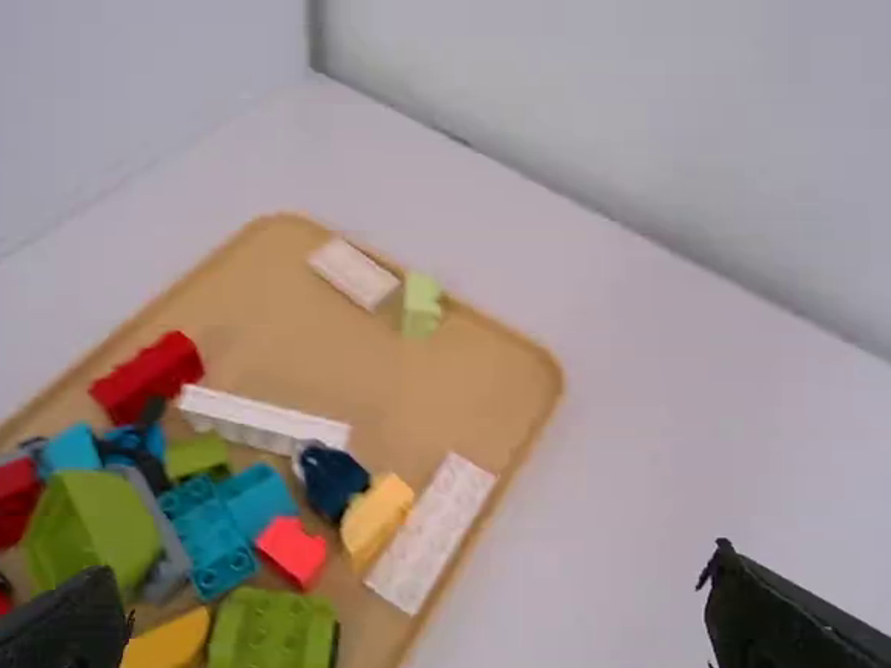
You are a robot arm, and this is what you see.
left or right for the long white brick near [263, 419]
Easy: left.

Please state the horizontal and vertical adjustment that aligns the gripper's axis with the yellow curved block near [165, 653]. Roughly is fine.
It's 11 cm left and 16 cm down in the gripper's frame.

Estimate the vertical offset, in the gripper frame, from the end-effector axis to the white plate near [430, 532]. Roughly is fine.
The TCP, moving up or down in the tool frame to center on the white plate near [430, 532], needs to go 16 cm down.

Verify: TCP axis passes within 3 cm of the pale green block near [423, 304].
No

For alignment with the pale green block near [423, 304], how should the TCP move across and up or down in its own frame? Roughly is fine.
To line the gripper up with the pale green block near [423, 304] in its own frame, it should move 1 cm right and 7 cm down.

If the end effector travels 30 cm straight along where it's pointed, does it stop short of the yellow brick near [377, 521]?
No

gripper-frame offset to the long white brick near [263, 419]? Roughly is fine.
Using the gripper's own axes, the move from the fingertips to the long white brick near [263, 419] is 8 cm left, 10 cm down and 22 cm forward.

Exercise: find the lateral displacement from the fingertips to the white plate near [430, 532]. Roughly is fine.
My estimate is 1 cm right.

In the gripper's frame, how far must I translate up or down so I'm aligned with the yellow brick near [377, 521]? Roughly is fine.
In the tool frame, the vertical correction needed to align with the yellow brick near [377, 521] is 14 cm down.

